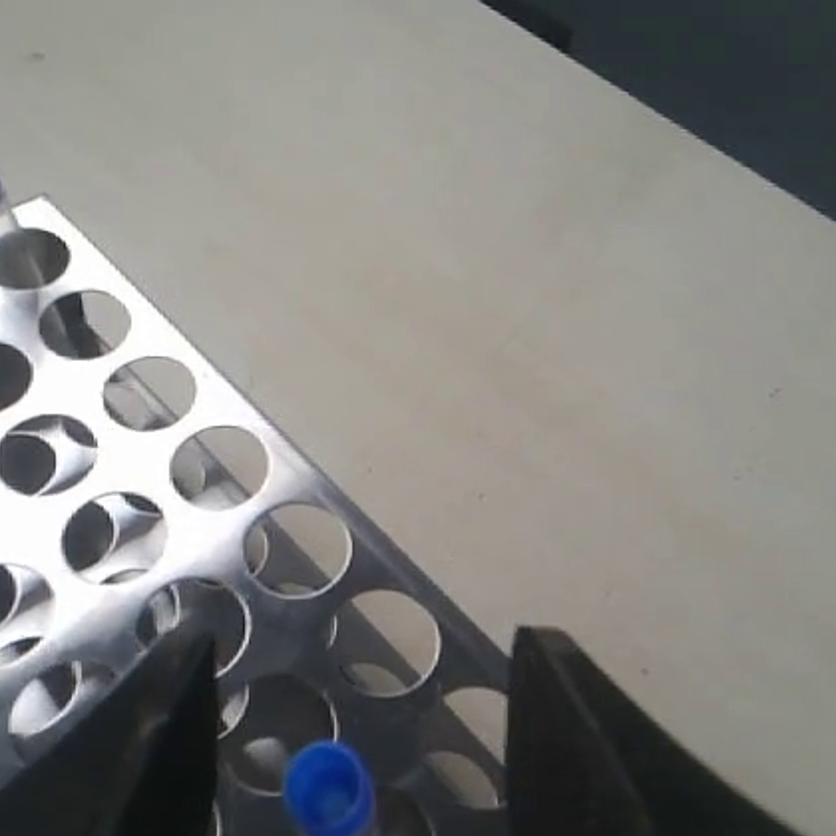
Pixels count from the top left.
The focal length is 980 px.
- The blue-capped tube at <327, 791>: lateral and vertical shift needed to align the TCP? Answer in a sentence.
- Depth aside, aligning with the blue-capped tube at <327, 791> needs a move of 0.5 cm left and 2.1 cm down.
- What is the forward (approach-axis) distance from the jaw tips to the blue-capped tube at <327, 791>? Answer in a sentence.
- For the fingertips to be even with the blue-capped tube at <327, 791>, the arm must advance 0.9 cm.
